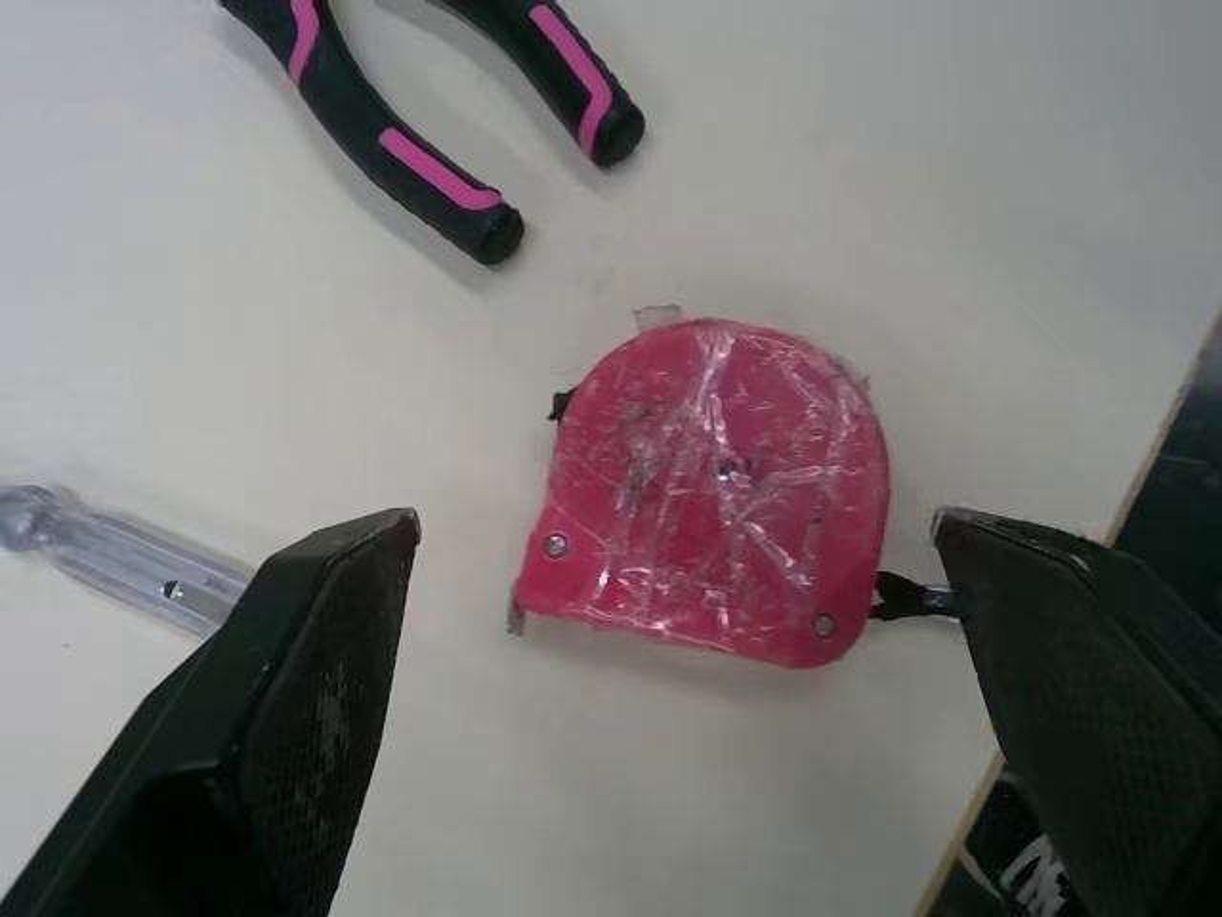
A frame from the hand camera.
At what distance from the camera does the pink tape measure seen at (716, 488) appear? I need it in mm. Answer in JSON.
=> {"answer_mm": 127}
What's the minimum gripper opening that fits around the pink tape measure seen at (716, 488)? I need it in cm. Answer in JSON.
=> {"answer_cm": 6}
